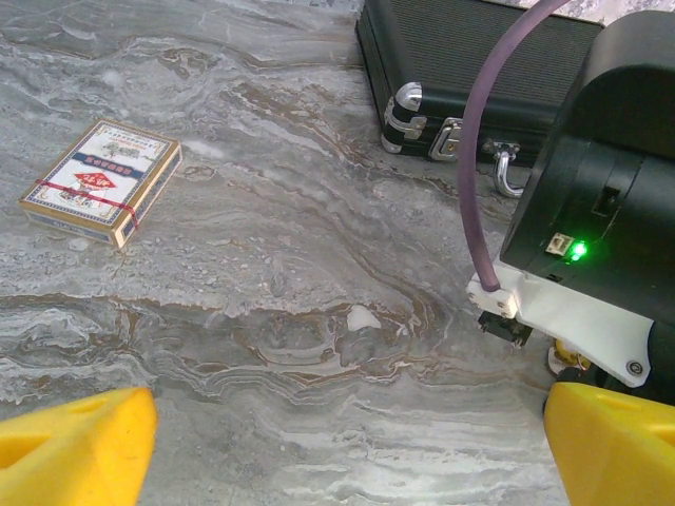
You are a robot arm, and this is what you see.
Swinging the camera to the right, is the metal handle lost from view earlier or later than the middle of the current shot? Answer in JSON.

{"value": "later"}

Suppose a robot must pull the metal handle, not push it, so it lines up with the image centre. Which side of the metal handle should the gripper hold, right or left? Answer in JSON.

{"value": "left"}

